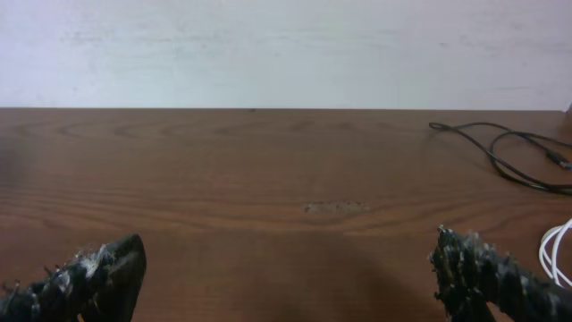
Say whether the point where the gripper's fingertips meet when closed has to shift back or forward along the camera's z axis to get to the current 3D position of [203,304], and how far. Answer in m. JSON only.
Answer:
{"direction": "forward", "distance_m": 0.157}

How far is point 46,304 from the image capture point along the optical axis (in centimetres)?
6.3

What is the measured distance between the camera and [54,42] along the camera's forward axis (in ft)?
1.837

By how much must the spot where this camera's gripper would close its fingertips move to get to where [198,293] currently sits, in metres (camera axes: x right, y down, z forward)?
(-0.076, 0.086, 0.166)

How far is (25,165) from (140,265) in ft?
1.600

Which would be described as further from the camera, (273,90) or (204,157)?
(273,90)

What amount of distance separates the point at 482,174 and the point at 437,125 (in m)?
0.153

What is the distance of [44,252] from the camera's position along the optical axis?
301 millimetres

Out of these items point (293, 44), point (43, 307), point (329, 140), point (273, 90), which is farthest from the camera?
point (273, 90)

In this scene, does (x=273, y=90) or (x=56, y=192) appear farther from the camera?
(x=273, y=90)

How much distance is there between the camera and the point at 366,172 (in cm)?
41.4

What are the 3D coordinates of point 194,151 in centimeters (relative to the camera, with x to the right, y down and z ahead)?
(-14.4, -1.3, 46.9)

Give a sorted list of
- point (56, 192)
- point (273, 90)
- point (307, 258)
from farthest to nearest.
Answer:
point (273, 90) → point (56, 192) → point (307, 258)

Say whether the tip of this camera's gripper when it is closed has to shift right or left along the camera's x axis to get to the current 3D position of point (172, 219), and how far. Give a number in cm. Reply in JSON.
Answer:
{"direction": "left", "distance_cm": 13.1}

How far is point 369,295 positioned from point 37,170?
1.601ft

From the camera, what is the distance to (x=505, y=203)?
35.6cm

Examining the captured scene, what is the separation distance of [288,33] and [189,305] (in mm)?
467

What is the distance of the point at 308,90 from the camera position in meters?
0.590

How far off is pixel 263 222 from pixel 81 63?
0.528 m

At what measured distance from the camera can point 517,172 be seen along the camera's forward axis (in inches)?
16.02

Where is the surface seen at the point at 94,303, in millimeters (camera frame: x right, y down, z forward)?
(-49, 37, 75)

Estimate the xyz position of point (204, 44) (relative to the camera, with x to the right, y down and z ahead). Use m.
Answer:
(-0.151, -0.220, 0.550)

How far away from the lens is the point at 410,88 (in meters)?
0.580

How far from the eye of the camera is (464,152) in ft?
1.496

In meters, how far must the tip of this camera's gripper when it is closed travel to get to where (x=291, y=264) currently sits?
0.203

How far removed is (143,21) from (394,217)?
21.39 inches

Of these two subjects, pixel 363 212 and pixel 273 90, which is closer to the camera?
pixel 363 212
